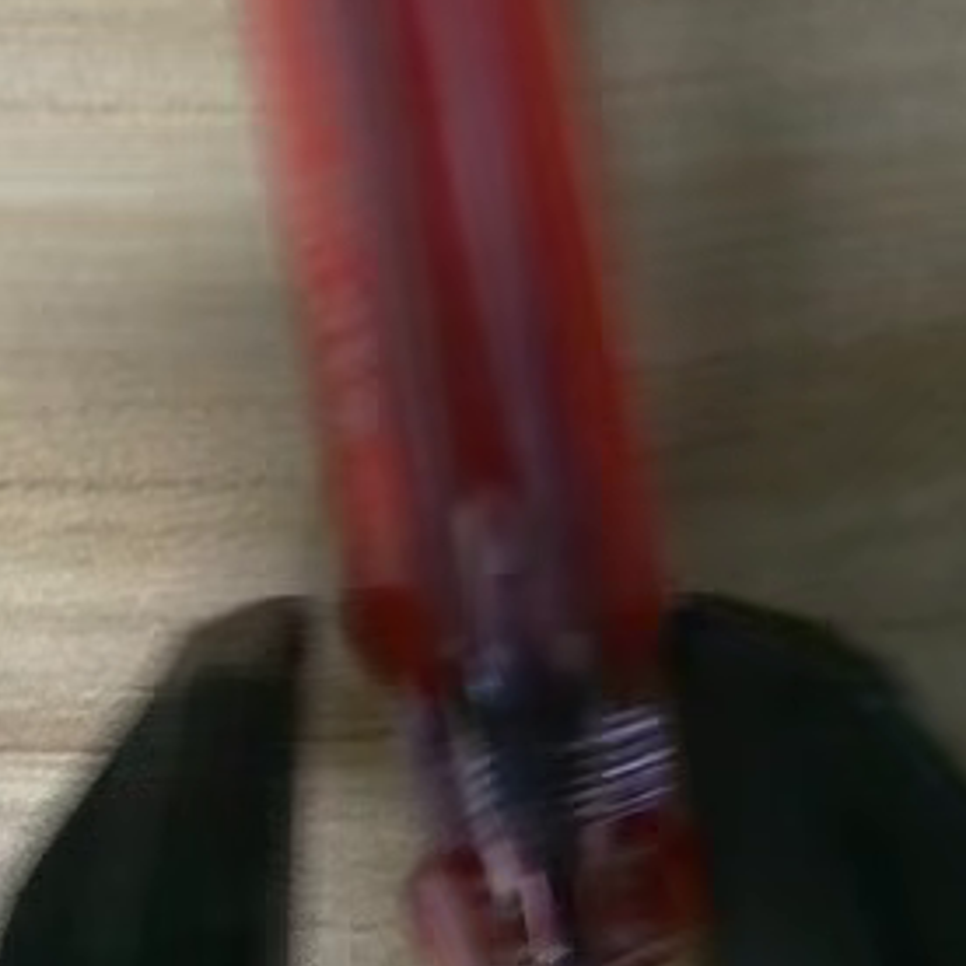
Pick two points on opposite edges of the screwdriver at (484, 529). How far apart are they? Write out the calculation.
Real span ~ 2.4 cm
Edges: (339, 556), (646, 501)
Span in the image = sqrt((646 - 339)**2 + (556 - 501)**2) = 312 px
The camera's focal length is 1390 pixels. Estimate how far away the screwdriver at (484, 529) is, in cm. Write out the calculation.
Distance from the camera = focal length * real span / span in the image = 1390 * 2.4 / 312 = 10.7 cm
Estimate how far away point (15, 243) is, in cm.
12.0
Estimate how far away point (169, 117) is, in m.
0.119
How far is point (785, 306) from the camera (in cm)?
11.3
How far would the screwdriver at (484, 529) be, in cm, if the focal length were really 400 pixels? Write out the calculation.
Distance from the camera = focal length * real span / span in the image = 400 * 2.4 / 312 = 3.1 cm
